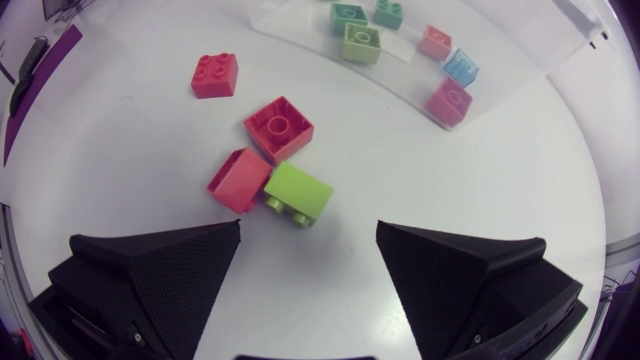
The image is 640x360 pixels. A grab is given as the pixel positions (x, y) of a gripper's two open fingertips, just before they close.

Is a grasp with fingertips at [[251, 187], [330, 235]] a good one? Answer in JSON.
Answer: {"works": true}

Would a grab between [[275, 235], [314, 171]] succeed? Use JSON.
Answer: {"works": true}

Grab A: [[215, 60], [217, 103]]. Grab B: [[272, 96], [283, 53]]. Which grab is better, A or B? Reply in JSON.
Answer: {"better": "A", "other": "misses"}

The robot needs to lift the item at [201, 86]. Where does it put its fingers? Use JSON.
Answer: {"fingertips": [[188, 82], [248, 77]]}

